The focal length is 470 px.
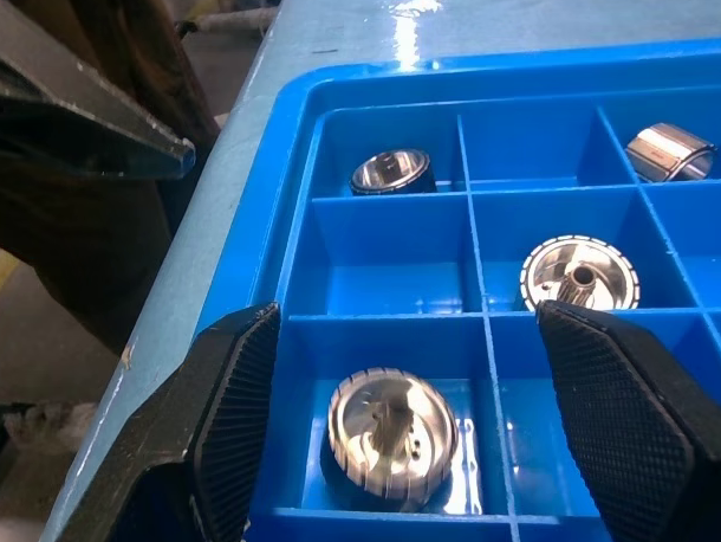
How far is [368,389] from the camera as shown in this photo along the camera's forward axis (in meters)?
0.13

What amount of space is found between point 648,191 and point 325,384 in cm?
12.7

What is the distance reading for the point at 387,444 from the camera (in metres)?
0.13

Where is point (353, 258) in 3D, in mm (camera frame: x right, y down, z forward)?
(-3, -5, 185)

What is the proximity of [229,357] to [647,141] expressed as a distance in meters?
0.18

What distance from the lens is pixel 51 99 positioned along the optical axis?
0.248 ft

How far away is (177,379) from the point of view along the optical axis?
71mm

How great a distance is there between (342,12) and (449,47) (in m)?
0.11

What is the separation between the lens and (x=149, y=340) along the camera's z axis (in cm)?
17.9

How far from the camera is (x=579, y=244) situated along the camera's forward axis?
0.526 feet

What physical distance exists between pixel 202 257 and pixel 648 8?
1.155ft

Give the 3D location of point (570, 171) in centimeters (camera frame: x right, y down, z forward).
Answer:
(9.2, -4.4, 20.4)

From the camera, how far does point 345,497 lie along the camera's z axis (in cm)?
13.5

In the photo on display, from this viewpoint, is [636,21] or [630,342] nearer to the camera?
[630,342]

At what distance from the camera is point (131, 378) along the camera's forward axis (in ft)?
0.55

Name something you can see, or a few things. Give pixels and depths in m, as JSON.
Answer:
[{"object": "roller", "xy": [388, 426], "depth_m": 0.129}]

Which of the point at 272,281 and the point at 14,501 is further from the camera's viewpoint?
the point at 14,501

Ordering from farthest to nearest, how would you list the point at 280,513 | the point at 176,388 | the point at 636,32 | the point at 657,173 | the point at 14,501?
the point at 14,501 → the point at 636,32 → the point at 657,173 → the point at 280,513 → the point at 176,388
